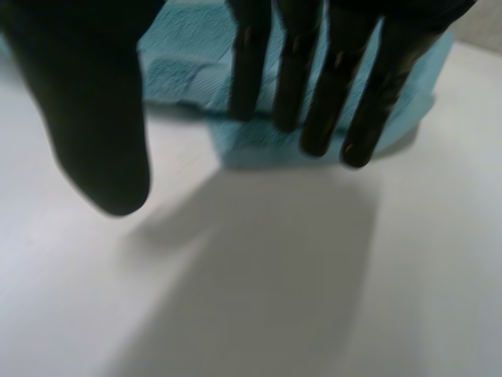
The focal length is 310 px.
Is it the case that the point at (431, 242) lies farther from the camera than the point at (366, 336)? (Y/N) Y
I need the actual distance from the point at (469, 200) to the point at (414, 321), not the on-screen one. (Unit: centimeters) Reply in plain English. ~10.6 cm
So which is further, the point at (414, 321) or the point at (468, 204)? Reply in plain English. The point at (468, 204), it's more distant.
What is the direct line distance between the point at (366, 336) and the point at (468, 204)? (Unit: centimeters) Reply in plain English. The distance is about 12.2 cm.
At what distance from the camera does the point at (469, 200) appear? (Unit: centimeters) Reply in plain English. Estimated at 19.9 cm.
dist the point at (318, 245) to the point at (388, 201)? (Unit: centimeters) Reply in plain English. Roughly 5.8 cm.
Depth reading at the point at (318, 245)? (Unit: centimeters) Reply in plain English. 15.6 cm from the camera.
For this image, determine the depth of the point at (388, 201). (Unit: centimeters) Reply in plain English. About 18.3 cm.
